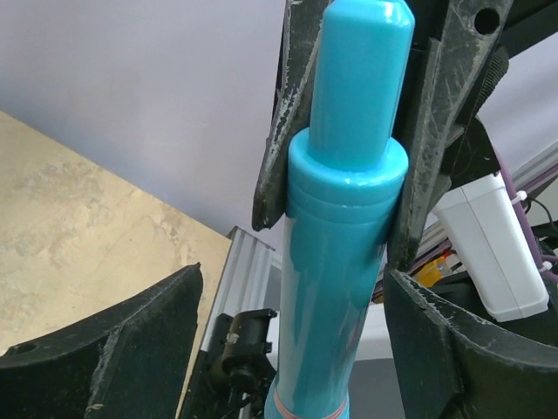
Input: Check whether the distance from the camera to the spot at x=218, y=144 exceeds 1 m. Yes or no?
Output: no
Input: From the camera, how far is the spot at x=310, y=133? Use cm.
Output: 9 cm
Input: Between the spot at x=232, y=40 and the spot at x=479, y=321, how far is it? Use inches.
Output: 21 in
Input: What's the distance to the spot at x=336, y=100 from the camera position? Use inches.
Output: 3 in
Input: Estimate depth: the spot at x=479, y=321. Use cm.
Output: 9 cm
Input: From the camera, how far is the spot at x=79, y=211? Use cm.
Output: 60 cm
